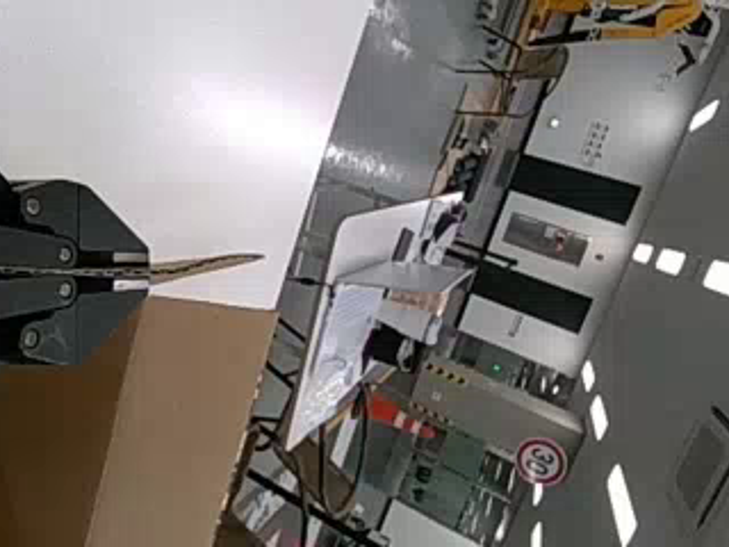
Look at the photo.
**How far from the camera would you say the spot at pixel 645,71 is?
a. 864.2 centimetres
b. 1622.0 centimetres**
a

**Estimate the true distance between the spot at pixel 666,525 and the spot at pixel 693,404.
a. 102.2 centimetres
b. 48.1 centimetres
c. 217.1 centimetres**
a

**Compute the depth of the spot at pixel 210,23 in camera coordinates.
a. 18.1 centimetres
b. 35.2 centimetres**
b

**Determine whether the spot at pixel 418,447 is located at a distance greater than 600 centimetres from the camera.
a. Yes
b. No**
a

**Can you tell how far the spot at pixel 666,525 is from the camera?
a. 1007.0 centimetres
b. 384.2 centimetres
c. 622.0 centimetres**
b

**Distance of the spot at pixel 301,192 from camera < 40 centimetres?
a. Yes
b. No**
b

